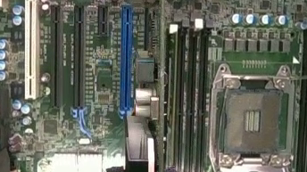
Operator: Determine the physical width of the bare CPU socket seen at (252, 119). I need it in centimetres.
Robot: 5.2 cm.
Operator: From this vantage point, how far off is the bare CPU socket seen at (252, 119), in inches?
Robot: 12.5 in.
